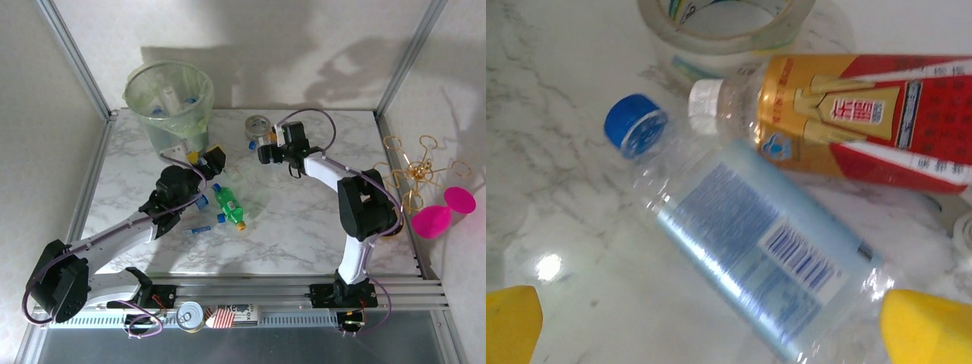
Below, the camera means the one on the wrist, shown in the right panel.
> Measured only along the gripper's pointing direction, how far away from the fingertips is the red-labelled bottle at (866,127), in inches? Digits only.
2.6
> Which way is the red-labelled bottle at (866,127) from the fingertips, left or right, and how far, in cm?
6.4 to the right
